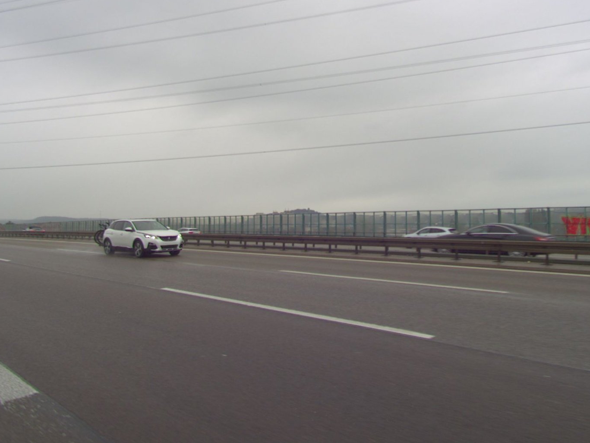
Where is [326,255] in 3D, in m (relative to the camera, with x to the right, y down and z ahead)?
(1.23, 1.26, 16.45)

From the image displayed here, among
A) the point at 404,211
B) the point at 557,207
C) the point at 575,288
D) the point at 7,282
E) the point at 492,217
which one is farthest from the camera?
the point at 404,211

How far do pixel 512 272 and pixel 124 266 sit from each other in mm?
11612

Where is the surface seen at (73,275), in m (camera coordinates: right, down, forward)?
(-5.89, 1.40, 11.69)

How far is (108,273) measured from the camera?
40.1 feet

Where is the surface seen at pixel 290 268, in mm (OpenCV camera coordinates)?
(-108, 1308, 12473)

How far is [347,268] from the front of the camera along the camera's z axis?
1227 cm

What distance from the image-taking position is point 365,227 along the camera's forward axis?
40219 mm

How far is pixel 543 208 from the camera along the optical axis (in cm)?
2987

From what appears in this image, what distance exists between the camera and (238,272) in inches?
462

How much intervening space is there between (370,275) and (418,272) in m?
1.33

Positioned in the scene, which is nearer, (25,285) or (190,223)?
(25,285)

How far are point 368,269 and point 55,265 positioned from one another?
35.4 ft

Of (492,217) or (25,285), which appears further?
(492,217)

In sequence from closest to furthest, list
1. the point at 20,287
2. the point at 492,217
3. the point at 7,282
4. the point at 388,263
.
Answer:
the point at 20,287 → the point at 7,282 → the point at 388,263 → the point at 492,217

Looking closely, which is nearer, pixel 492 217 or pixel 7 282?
pixel 7 282

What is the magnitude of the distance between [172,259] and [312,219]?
94.5ft

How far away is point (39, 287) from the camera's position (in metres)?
10.0

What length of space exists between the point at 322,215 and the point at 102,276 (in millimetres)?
33392

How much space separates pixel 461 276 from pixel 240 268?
6.08m

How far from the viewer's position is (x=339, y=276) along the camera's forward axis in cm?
1033

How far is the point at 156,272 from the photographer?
39.4ft

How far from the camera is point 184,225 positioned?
199 feet
